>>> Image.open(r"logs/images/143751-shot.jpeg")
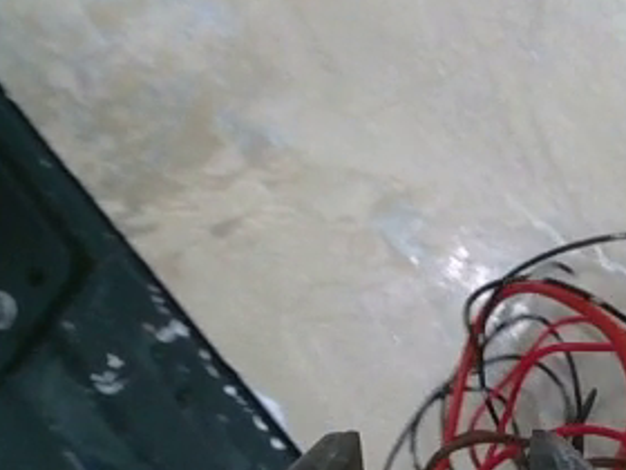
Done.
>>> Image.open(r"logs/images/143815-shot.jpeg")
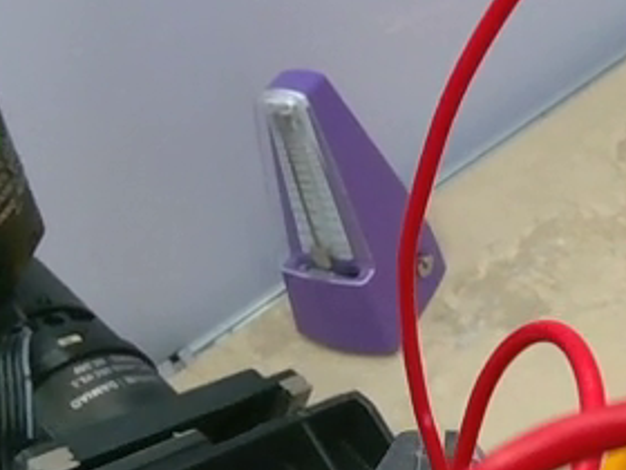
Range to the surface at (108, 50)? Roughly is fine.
0.67 meters
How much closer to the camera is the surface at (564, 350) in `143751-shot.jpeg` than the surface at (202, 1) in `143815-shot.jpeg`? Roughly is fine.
0.46 meters
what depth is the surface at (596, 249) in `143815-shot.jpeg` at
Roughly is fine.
0.66 meters
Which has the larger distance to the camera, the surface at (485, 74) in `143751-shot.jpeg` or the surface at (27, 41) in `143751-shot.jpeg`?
the surface at (27, 41) in `143751-shot.jpeg`
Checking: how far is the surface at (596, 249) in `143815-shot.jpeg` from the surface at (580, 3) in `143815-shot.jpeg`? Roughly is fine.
0.30 meters
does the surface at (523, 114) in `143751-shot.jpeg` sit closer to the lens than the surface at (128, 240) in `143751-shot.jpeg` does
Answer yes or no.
yes
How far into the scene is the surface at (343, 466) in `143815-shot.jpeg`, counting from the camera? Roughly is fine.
0.24 meters
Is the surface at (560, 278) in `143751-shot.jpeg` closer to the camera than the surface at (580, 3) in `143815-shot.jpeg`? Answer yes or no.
yes
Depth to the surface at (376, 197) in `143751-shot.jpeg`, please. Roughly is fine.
0.26 meters
